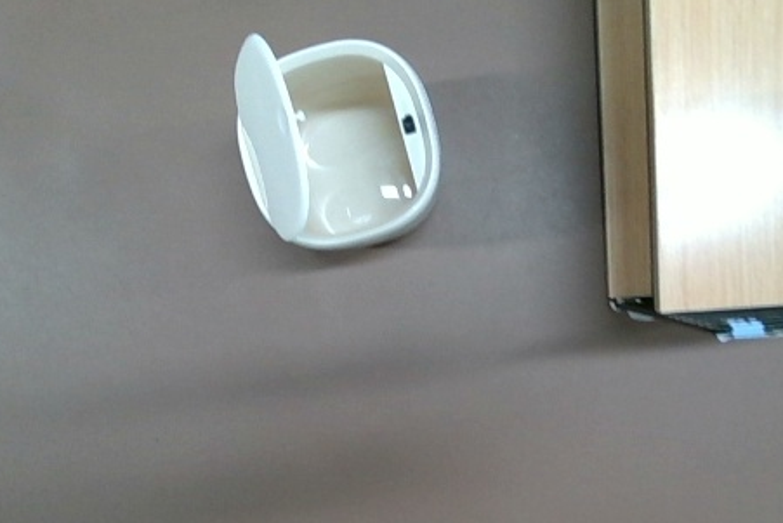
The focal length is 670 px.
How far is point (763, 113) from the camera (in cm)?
40.7
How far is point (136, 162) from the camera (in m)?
0.587
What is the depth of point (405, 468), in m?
0.613
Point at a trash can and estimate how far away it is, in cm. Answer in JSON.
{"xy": [337, 141], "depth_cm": 57.2}
